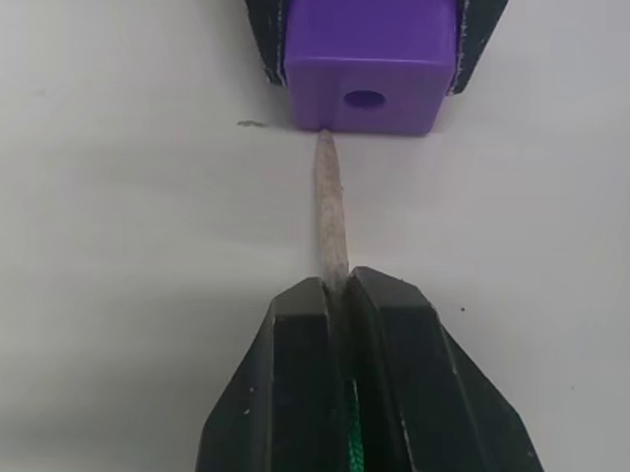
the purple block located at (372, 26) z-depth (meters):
0.099
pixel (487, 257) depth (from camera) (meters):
0.117
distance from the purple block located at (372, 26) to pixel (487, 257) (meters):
0.049
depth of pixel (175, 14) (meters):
0.133
